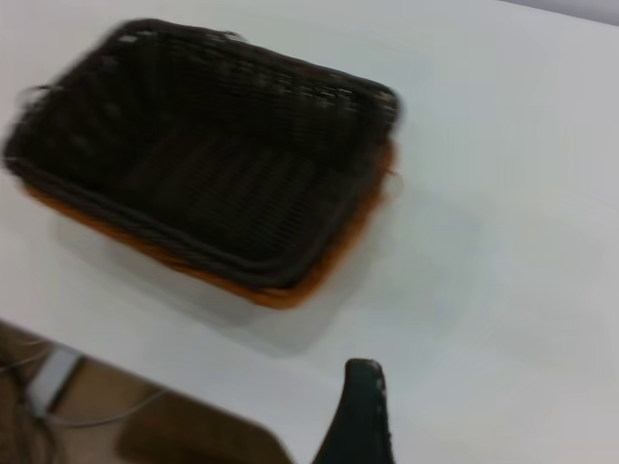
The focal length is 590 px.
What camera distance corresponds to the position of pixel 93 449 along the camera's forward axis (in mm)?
1270

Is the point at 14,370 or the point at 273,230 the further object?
the point at 14,370

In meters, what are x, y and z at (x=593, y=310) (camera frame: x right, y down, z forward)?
(0.245, 0.068, 0.518)

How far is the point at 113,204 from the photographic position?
473 millimetres

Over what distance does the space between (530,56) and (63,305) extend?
556 millimetres

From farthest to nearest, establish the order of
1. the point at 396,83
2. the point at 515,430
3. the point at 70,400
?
1. the point at 70,400
2. the point at 396,83
3. the point at 515,430

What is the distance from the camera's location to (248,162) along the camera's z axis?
0.607 metres

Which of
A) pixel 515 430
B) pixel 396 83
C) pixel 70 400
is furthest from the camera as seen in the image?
pixel 70 400

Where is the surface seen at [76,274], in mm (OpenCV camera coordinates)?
(-222, 41, 566)

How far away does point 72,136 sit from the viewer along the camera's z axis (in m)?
0.550

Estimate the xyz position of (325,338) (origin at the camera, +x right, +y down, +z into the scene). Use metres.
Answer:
(0.014, 0.093, 0.517)

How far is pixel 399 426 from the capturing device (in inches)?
18.76

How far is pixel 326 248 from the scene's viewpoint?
0.464 metres

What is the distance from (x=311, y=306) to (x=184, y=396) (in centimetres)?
13.3

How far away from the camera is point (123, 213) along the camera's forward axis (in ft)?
1.529

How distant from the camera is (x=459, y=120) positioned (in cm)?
63.1

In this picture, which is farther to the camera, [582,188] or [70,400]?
[70,400]

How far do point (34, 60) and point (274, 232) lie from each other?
0.390m

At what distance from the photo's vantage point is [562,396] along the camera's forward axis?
48.2 cm

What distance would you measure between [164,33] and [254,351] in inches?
12.46

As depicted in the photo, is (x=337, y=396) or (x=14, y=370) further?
(x=14, y=370)

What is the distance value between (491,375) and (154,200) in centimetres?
35.3

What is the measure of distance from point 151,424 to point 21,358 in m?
0.362
